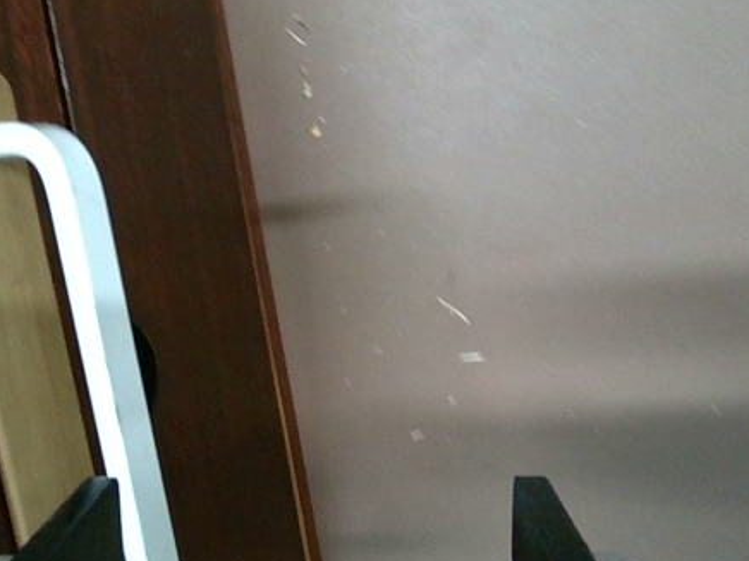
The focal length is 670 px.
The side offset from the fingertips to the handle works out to 6.2 centimetres to the left.
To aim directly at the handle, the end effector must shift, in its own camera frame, up.
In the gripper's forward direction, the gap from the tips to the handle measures 0.6 centimetres.
